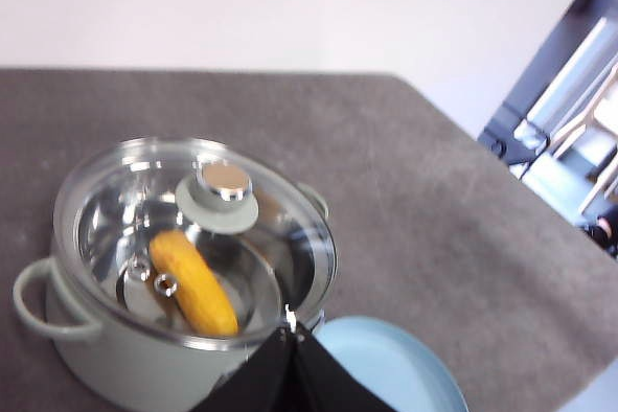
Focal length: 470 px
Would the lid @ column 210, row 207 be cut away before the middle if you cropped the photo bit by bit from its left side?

yes

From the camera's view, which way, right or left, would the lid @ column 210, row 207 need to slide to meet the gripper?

right

